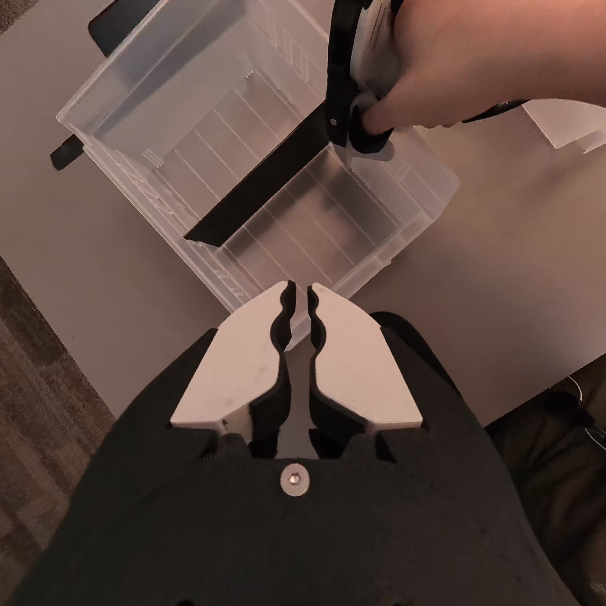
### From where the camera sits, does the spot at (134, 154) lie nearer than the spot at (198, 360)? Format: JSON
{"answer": false}

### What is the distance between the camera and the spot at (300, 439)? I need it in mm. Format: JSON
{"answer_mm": 325}

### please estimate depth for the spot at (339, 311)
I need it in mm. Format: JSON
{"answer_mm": 104}

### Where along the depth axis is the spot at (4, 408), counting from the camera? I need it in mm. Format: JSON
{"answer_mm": 1154}

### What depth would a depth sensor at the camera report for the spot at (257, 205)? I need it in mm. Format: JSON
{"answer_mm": 289}

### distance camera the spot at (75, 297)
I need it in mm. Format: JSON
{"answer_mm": 335}

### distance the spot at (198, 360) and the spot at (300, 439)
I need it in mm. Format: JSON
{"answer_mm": 290}

